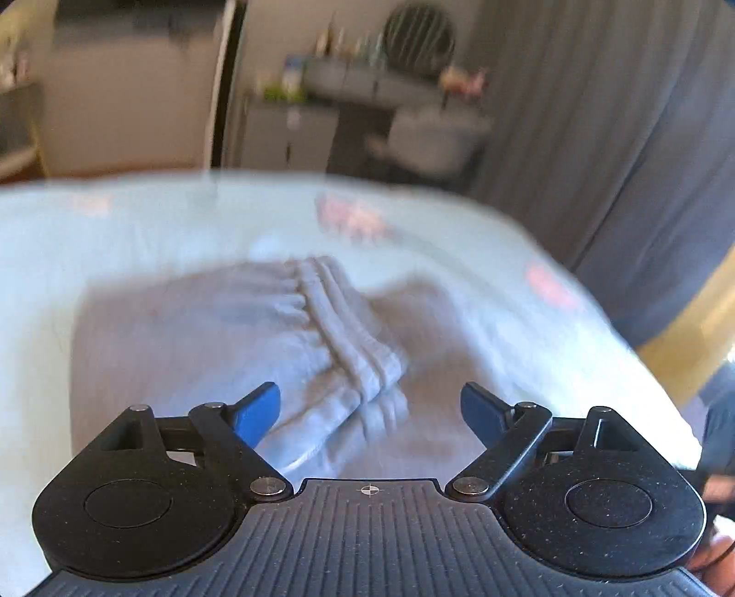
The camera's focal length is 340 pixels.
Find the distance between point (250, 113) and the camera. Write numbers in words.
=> One hundred twenty-two centimetres
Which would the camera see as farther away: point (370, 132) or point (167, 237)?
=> Point (370, 132)
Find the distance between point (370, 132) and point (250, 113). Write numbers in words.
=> Fifty-eight centimetres
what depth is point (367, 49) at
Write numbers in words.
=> One hundred forty-three centimetres
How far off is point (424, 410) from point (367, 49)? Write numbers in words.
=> One hundred eighty-one centimetres
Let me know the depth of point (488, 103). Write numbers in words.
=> One hundred fifty-four centimetres
